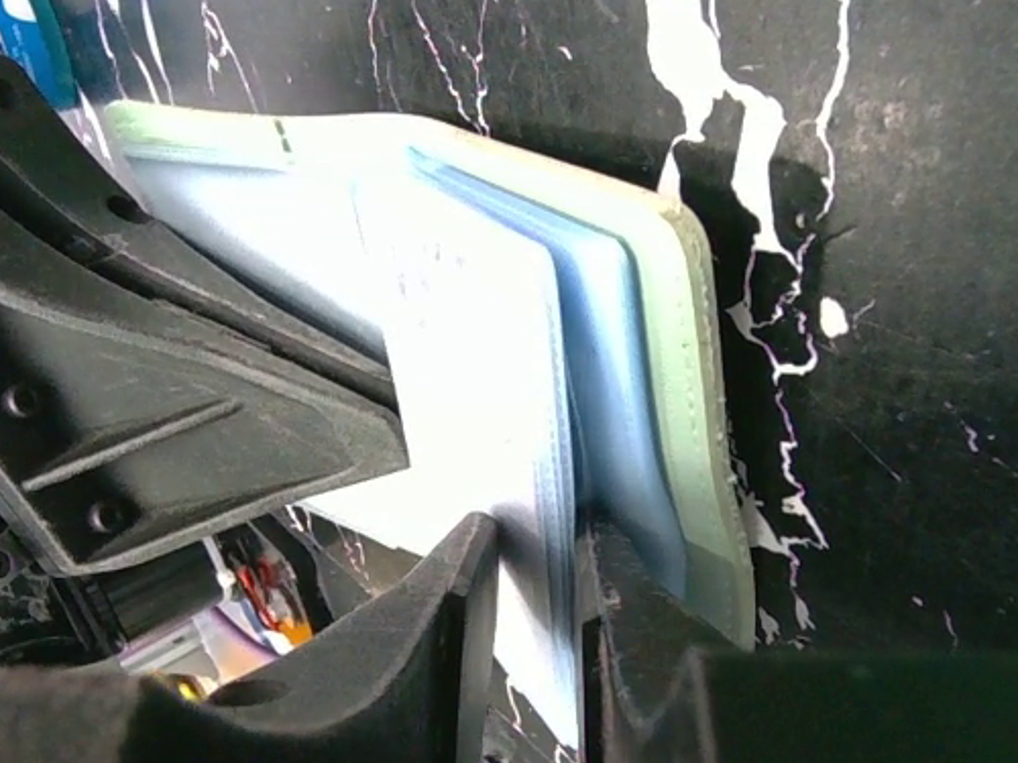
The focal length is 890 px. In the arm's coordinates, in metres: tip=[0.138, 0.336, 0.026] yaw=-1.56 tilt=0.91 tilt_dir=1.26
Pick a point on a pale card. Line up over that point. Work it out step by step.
Pale card: at (469, 334)
Spot straight below the gripper: (531, 528)
Offset right in the picture ~ -0.010 m
Offset up in the picture ~ 0.035 m
Picture right, in the arm's axes = (cos(yaw), sin(yaw)) = (cos(-1.56), sin(-1.56)) = (0.011, -1.000)
Picture up, in the arm's axes = (-sin(yaw), cos(yaw)) = (1.000, 0.011)
Move = offset right * picture right + offset up * picture up = -0.010 * (0.011, -1.000) + 0.035 * (1.000, 0.011) = (0.035, 0.010) m
New position = tip + move = (0.138, 0.336) + (0.035, 0.010) = (0.173, 0.346) m
Distance to move = sqrt(0.035**2 + 0.010**2) = 0.036 m
Lined up before moving (within 0.02 m)? 0.036 >= 0.02, so no
